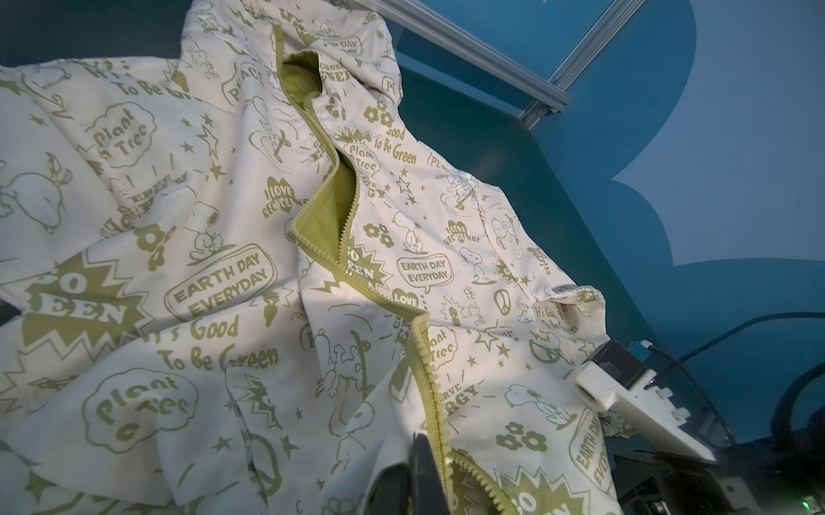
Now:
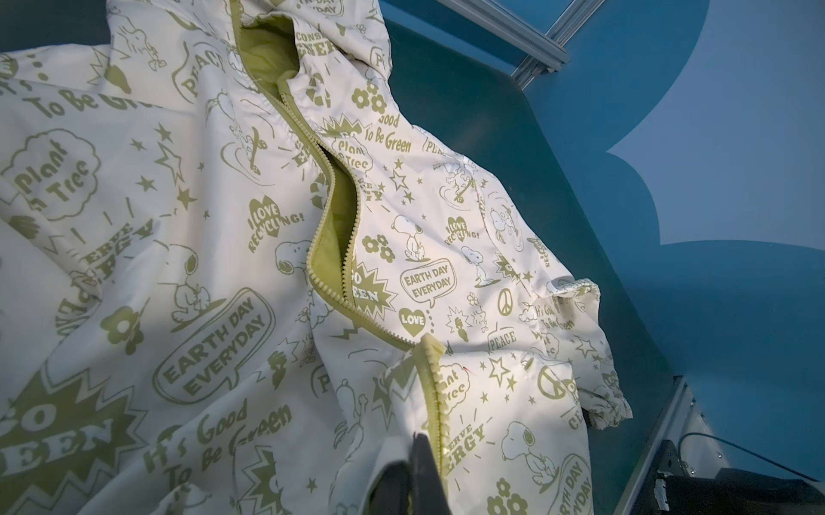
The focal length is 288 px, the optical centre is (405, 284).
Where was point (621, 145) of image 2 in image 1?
[625, 172]
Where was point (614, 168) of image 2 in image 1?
[621, 195]
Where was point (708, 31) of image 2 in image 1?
[699, 71]
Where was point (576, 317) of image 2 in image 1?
[580, 323]
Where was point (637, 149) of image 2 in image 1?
[641, 175]
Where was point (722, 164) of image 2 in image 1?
[728, 187]
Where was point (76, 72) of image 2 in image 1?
[151, 75]
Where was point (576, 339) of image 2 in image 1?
[579, 340]
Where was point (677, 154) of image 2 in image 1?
[682, 180]
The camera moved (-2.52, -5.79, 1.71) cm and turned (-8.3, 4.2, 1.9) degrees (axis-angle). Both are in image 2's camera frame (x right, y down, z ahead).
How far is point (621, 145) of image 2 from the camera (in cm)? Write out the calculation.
In image 1: (625, 172)
Lens distortion: small, but non-square pixels can throw off triangulation
Depth ≈ 59.6 cm
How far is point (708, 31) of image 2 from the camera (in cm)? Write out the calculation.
In image 1: (699, 71)
Lens distortion: small, but non-square pixels can throw off triangulation
Depth ≈ 48.6 cm
